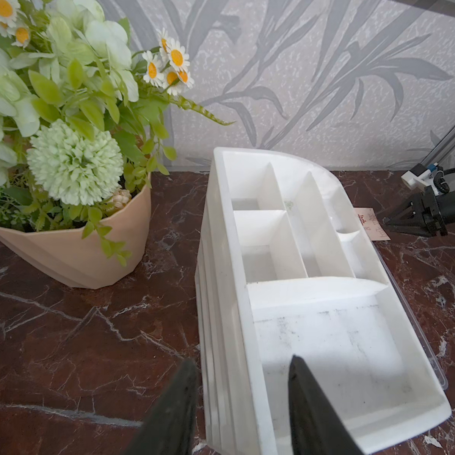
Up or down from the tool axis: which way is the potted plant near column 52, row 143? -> Up.
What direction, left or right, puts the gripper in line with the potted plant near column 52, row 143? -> Left.
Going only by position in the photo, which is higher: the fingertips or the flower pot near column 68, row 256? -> The flower pot near column 68, row 256.
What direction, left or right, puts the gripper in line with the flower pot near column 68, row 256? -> Left.
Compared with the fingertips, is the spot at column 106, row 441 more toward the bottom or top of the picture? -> Bottom.
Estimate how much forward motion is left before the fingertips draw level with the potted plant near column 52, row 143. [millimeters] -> Around 126mm.
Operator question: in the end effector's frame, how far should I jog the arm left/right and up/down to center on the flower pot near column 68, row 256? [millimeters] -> Left: 199mm, then down: 73mm.
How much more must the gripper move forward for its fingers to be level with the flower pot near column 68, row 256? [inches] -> Around 7.2in.
